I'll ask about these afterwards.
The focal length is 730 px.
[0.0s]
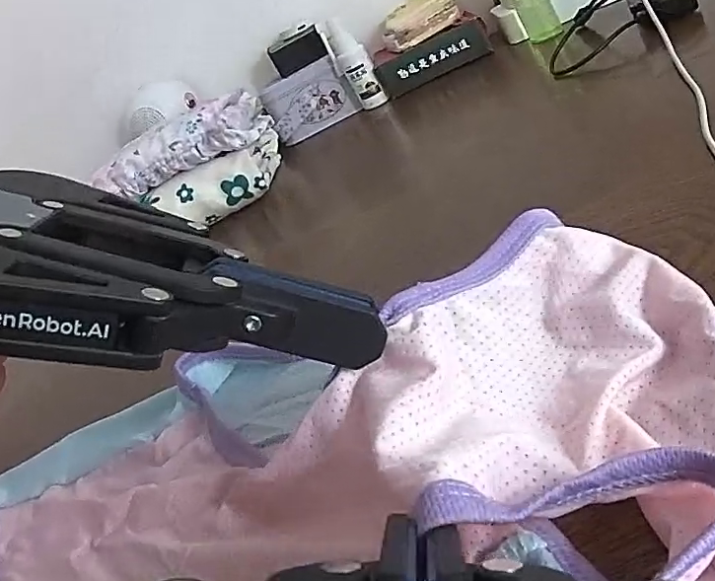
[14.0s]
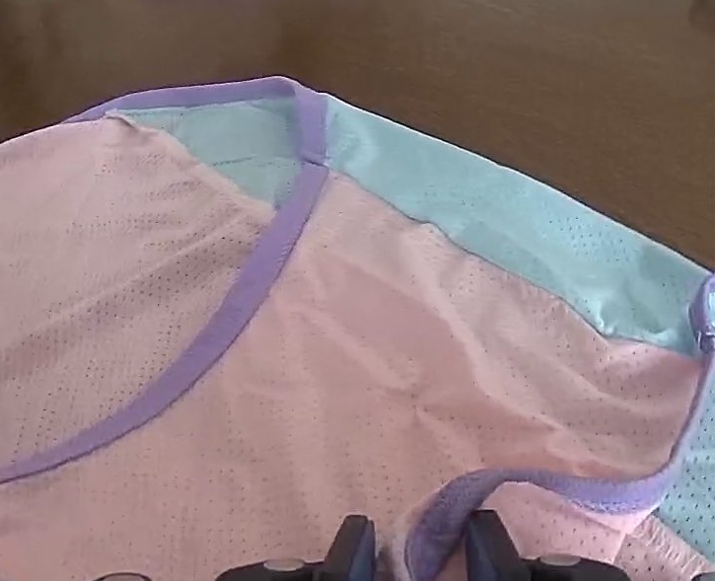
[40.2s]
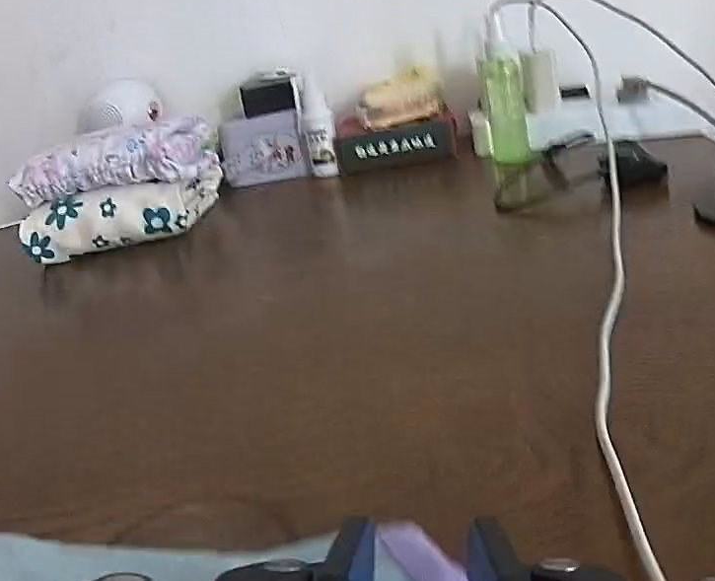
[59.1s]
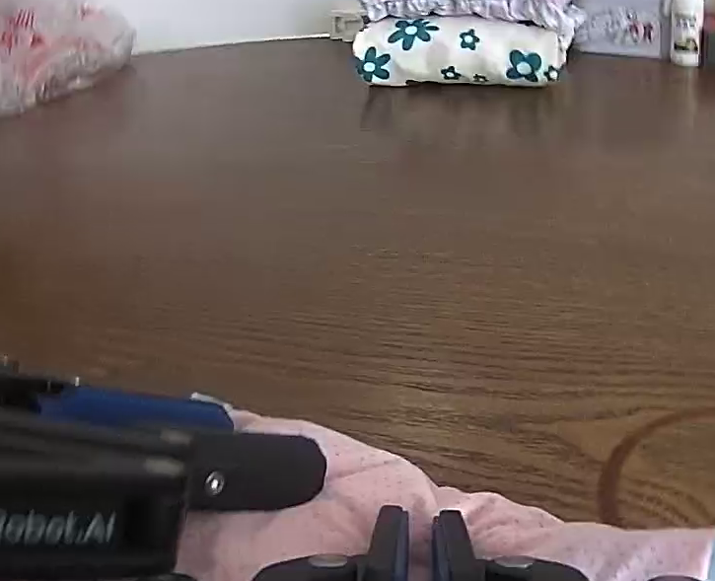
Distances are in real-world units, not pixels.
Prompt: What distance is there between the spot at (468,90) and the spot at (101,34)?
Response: Measured in 3D, the distance from the spot at (468,90) to the spot at (101,34) is 46.1 cm.

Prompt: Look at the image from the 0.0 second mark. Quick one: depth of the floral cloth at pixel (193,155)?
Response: Along the camera's viewing axis, the floral cloth at pixel (193,155) is 58.3 cm out.

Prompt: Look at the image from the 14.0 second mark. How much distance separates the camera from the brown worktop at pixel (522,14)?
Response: The brown worktop at pixel (522,14) lies at roughly 39.9 cm from the camera.

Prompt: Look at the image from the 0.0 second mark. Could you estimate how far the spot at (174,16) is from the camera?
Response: In camera coordinates, the spot at (174,16) has a depth of 75.0 cm.

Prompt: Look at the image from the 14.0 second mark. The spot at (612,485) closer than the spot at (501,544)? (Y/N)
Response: N

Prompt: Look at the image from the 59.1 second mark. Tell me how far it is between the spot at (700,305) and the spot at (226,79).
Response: The distance of the spot at (700,305) from the spot at (226,79) is about 52.0 cm.

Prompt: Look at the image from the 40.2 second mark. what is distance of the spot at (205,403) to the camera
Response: The camera is separated from the spot at (205,403) by 33.4 cm.

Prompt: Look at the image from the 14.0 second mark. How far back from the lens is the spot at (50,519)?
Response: The spot at (50,519) sits 19.2 cm from the camera.

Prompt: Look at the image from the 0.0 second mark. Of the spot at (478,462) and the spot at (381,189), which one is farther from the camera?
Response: Of the pair the spot at (381,189) and the spot at (478,462), the one farther out is the spot at (381,189).

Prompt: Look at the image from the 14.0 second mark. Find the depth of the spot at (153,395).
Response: Seen from the camera, the spot at (153,395) lies at a depth of 22.0 cm.

